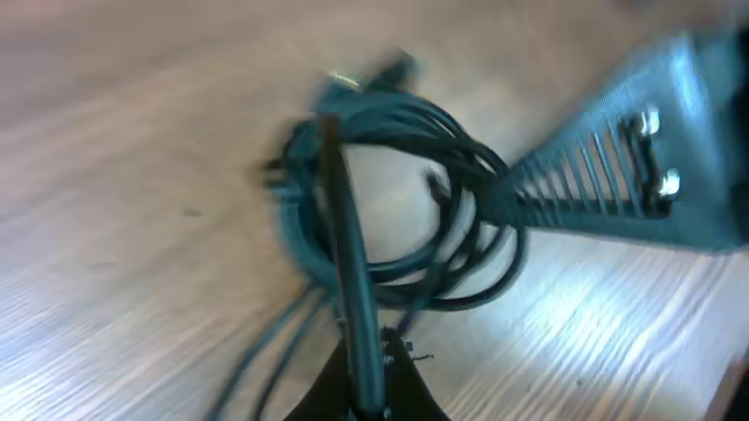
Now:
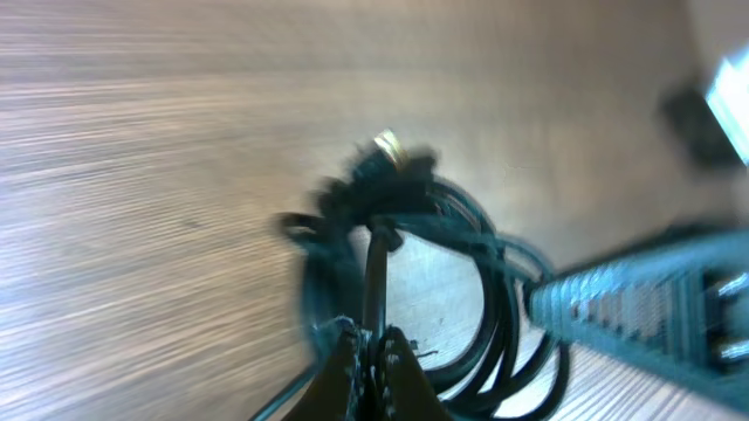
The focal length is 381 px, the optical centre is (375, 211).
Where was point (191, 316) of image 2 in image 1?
[219, 296]
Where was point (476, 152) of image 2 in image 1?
[449, 60]
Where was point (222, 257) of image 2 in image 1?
[230, 236]
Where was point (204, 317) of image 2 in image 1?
[231, 294]
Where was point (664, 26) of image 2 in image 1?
out of view
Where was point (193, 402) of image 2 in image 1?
[249, 371]
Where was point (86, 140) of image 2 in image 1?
[64, 167]
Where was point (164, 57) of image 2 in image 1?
[106, 66]
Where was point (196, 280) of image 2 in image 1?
[212, 263]
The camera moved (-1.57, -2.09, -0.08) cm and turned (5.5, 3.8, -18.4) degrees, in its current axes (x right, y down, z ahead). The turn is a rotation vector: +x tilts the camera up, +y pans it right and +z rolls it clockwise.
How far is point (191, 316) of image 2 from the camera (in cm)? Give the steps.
Same point in image 1: (219, 296)
Lens distortion: small
Without the rotation = (219, 296) rotated by (-5.5, -3.8, 18.4) degrees = (159, 277)
Disparity in y = 277 − 316 = -39 px
Pixels from centre = 277 − 211 = 66 px
Depth = (focal length × move down − pixels from centre × move ahead) / disparity = (381 × (-2.09) − 66 × (-0.08)) / (-39) = (-796.29 − (-5.28)) / (-39) = -791.01 / (-39) = 20.3 cm
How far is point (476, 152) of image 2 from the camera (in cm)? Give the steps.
Same point in image 1: (449, 60)
Lens distortion: small
Without the rotation = (449, 60) rotated by (-5.5, -3.8, 18.4) degrees = (458, 127)
Disparity in y = 127 − 152 = -25 px
Pixels from centre = 127 − 211 = -84 px
Depth = (focal length × move down − pixels from centre × move ahead) / disparity = (381 × (-2.09) − (-84) × (-0.08)) / (-25) = (-796.29 − 6.72) / (-25) = -803.01 / (-25) = 32.1 cm
